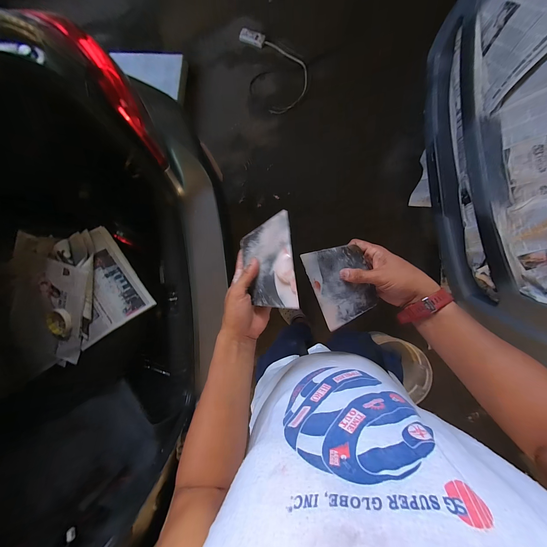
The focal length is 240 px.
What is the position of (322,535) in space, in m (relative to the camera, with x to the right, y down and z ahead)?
(0.037, 0.195, 0.177)

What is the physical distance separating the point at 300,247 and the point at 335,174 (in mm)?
447

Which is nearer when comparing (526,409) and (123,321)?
(526,409)

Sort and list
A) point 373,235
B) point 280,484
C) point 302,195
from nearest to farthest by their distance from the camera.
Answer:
point 280,484 → point 373,235 → point 302,195

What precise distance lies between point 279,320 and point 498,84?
1.23 meters

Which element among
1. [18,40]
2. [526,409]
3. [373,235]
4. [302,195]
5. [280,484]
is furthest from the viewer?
[302,195]

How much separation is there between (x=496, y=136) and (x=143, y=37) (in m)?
2.33

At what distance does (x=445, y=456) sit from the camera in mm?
223

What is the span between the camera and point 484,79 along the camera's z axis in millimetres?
654

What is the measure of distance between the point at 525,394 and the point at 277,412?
1.038ft

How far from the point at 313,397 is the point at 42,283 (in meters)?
0.92

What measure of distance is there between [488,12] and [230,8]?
1392mm

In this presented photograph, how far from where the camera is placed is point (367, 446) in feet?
0.81

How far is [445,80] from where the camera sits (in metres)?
0.85

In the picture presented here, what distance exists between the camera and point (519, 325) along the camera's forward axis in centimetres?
69.8

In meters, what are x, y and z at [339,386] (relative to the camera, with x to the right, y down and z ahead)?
(0.098, 0.169, 0.356)

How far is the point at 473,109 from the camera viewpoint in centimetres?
68.6

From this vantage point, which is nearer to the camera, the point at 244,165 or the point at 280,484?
the point at 280,484

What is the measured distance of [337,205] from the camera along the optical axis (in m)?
1.35

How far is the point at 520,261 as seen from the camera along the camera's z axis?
0.63 meters

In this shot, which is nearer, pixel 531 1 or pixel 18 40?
pixel 18 40

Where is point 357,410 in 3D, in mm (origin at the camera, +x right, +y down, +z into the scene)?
(105, 170, 296)

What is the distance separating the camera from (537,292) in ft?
2.03
